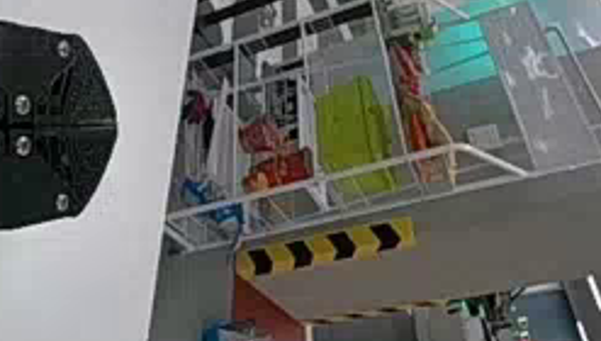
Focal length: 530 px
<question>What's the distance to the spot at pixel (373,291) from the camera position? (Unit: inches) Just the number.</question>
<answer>103.3</answer>
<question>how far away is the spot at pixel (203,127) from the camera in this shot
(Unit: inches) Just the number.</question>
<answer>84.8</answer>
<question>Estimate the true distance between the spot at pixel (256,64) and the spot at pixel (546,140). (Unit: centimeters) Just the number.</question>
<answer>172.2</answer>
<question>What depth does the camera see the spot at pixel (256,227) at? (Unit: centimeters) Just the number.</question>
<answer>188.7</answer>
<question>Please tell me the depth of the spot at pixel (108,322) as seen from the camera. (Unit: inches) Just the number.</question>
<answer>15.6</answer>
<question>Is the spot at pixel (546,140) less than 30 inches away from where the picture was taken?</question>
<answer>No</answer>
